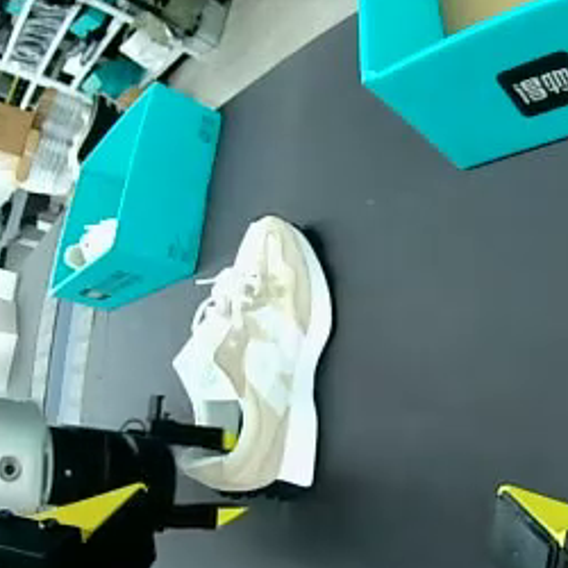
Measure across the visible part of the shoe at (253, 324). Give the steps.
True size ~ 27.0 cm
Edge pixels: (234, 490), (267, 217)
Apparent size = sqrt((267 - 234)**2 + (490 - 217)**2) = 275 px
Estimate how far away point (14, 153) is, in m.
2.279
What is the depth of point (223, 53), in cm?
277.2
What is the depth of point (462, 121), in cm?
33.3
